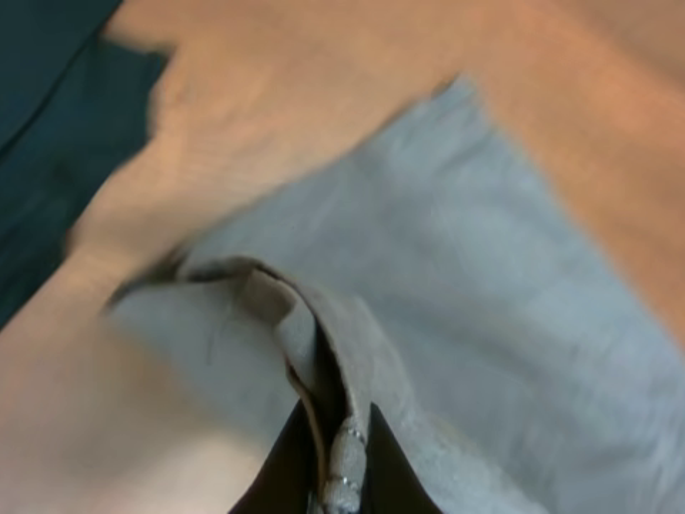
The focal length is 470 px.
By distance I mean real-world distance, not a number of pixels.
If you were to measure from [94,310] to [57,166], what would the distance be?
92 millimetres

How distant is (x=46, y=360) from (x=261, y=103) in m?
0.220

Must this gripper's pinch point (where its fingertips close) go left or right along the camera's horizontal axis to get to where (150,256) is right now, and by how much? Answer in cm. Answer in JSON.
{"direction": "left", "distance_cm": 12.5}

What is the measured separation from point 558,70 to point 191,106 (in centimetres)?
31.6

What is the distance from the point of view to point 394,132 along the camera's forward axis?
0.361 meters

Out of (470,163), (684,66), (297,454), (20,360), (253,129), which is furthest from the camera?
(684,66)

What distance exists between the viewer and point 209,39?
1.066 ft

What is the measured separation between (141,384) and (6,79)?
20.1cm

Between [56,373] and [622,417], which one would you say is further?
[622,417]

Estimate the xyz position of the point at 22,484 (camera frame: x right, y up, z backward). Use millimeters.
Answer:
(-193, -138, -276)

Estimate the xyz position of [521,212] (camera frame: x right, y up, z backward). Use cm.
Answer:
(14.9, 3.7, -38.7)

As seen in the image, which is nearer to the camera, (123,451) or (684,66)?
(123,451)

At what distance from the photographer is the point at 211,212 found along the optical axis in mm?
318

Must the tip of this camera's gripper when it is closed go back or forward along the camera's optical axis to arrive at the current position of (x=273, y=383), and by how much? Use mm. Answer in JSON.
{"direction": "forward", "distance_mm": 222}

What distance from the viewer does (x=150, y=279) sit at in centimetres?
30.4

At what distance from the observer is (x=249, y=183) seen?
32.6 cm

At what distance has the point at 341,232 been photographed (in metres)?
0.341

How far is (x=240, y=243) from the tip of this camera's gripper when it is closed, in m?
0.240

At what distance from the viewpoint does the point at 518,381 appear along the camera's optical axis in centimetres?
37.7

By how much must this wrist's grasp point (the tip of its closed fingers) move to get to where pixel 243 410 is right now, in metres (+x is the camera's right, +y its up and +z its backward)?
(-0.066, -0.070, -0.218)

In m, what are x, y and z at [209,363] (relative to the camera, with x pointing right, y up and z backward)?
(-0.089, -0.071, -0.308)

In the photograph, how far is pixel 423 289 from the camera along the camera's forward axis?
0.358 m

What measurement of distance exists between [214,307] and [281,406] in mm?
82

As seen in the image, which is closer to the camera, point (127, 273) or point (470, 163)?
point (127, 273)

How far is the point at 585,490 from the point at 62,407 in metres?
0.403

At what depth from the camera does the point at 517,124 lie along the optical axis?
0.393 m

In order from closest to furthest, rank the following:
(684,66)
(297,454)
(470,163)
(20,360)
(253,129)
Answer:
1. (297,454)
2. (20,360)
3. (253,129)
4. (470,163)
5. (684,66)
